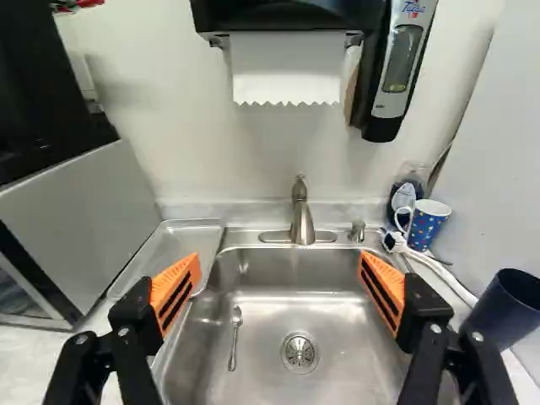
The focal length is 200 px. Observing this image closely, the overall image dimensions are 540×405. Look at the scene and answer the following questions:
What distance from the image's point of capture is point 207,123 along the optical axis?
22.42 inches

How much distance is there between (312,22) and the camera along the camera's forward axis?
0.960 ft

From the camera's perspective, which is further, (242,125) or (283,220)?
(283,220)

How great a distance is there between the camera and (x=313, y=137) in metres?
0.593

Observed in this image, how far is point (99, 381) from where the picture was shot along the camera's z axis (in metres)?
0.099

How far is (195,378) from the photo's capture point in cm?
41.3

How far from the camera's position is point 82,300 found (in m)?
0.385

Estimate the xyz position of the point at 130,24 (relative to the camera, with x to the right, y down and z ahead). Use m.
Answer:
(-0.345, -0.435, 0.447)

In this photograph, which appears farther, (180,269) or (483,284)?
(483,284)

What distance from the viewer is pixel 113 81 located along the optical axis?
51.0cm

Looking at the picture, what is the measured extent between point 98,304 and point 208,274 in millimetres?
252

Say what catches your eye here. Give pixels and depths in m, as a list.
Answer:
- faucet [303, 218]: 0.420 m
- patterned mug [428, 227]: 0.543 m
- spoon [235, 337]: 0.577 m
- sink [253, 317]: 0.638 m
- tray [182, 246]: 0.620 m

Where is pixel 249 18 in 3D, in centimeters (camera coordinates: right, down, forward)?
(-4.4, -28.9, 29.3)

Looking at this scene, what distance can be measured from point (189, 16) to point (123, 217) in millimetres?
495

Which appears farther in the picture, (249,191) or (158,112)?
(249,191)

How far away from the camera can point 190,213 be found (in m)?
0.716

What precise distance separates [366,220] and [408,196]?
0.522ft

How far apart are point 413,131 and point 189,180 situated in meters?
0.706
